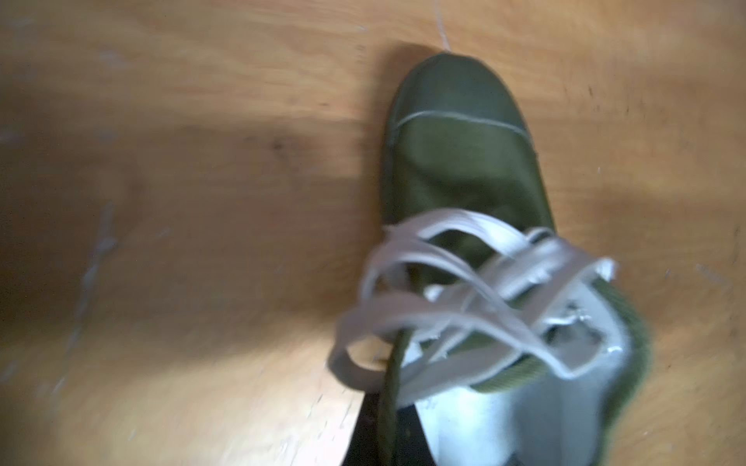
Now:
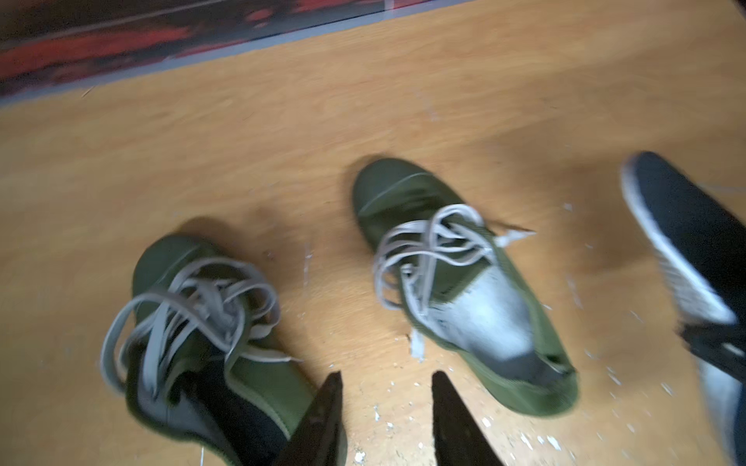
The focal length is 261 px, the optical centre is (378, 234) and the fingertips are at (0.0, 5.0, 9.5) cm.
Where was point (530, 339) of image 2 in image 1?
[509, 453]
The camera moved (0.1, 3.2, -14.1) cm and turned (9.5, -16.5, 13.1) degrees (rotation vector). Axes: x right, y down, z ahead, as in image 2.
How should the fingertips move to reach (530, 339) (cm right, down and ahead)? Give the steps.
Same point in image 1: (509, 453)
Lens distortion: small
Corrected for the turn = (509, 453) rotated by (-9.5, 16.5, -13.1) degrees = (752, 559)
Shift in x = 752 - 530 = 222 px
Pixels from centre = 752 - 378 = 374 px
Depth = (focal length × move right - pixels from centre × move ahead) / shift = (261 × 0.1 - 374 × (-14.1)) / 222 = (26.1 - (-5273.4)) / 222 = 5299.5 / 222 = 23.9 cm
Right of the camera ≈ 13.9 cm
Down from the camera ≈ 9.0 cm
Offset = (right, down, depth) - fingertips = (13.9, 9.0, 23.9) - (0.0, 5.0, 9.5) = (13.9, 4.0, 14.4) cm
Is that point where the fingertips would close? no
